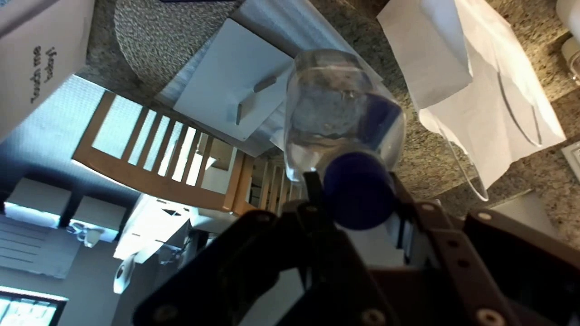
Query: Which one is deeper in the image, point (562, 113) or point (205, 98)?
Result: Point (562, 113) is the more distant one.
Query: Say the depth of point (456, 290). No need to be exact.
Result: Around 3 in.
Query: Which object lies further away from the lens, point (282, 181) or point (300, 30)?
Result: Farther: point (282, 181)
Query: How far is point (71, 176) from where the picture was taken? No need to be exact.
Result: It's 115 in away.
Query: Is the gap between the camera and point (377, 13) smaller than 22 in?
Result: no
